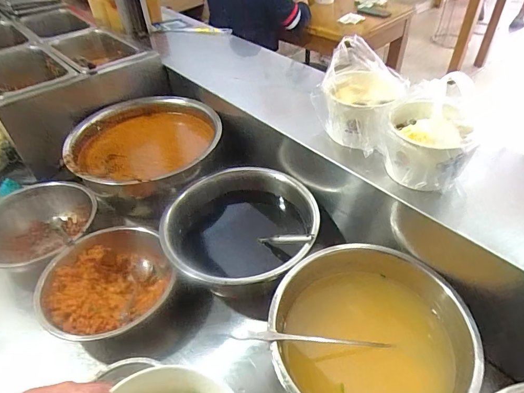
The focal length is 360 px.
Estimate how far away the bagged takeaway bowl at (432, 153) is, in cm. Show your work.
Opposite edges: (433, 78), (433, 191)
Real size ≈ 16.5 cm
Size in the image = 191 − 78 = 113 px
Distance = focal length × real size ÷ size in the image = 360 × 16.5 ÷ 113 = 52.6 cm
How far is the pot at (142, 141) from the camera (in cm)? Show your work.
Opposite edges: (66, 168), (220, 118)
Real size ≈ 35.6 cm
Size in the image = √((220 − 66)² + (168 − 118)²) = 162 px
Distance = focal length × real size ÷ size in the image = 360 × 35.6 ÷ 162 = 79.1 cm
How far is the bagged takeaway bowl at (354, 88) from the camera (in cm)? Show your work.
Opposite edges: (378, 56), (333, 141)
Real size ≈ 16.0 cm
Size in the image = √((378 − 333)² + (141 − 56)²) = 96 px
Distance = focal length × real size ÷ size in the image = 360 × 16.0 ÷ 96 = 60.0 cm
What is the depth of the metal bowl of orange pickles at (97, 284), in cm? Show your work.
Opposite edges: (38, 318), (167, 258)
Real size ≈ 24.1 cm
Size in the image = √((167 − 38)² + (318 − 258)²) = 142 px
Distance = focal length × real size ÷ size in the image = 360 × 24.1 ÷ 142 = 61.1 cm
